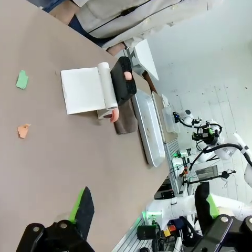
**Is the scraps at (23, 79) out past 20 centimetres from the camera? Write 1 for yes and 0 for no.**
1

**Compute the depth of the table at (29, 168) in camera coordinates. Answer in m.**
0.268

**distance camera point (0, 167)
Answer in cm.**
21.8

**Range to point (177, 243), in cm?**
107.1

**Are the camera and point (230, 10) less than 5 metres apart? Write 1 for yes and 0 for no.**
1

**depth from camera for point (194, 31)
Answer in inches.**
112.4

